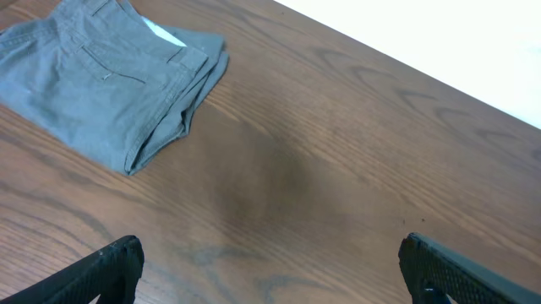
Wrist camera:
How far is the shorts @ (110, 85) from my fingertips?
16.9 inches
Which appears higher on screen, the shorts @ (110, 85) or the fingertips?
the shorts @ (110, 85)
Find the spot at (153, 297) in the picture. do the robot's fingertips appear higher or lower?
higher
